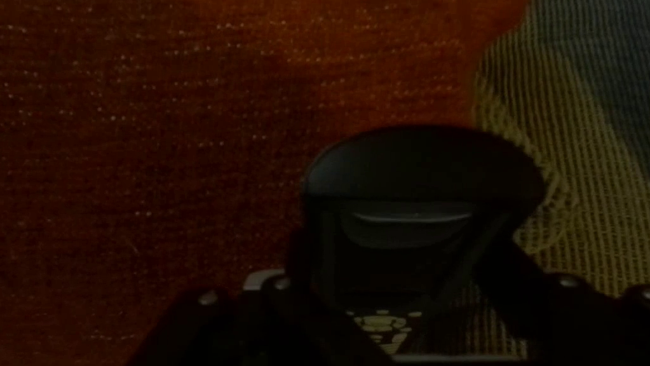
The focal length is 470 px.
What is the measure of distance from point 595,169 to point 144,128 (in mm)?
284

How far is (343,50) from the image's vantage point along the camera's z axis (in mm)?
206

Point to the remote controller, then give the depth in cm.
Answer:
(424,166), 9.9 cm

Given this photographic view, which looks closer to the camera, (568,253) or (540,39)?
(568,253)

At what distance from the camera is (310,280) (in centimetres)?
13.2

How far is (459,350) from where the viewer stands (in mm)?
268

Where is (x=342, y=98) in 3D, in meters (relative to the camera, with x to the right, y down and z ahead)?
(0.007, -0.036, 0.200)

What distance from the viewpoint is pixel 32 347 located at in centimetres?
22.2

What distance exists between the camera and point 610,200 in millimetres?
303

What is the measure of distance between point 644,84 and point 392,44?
0.25 metres

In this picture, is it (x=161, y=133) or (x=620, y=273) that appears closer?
(x=161, y=133)

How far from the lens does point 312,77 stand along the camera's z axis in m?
0.20

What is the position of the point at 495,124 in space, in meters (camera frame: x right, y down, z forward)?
(0.085, -0.029, 0.238)

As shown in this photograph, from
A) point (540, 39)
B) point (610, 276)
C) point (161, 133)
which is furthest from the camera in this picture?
point (540, 39)

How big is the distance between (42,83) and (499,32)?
222 millimetres

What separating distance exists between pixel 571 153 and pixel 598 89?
0.07 metres

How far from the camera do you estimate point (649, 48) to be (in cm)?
36.5

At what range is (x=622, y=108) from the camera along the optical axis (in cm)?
34.6
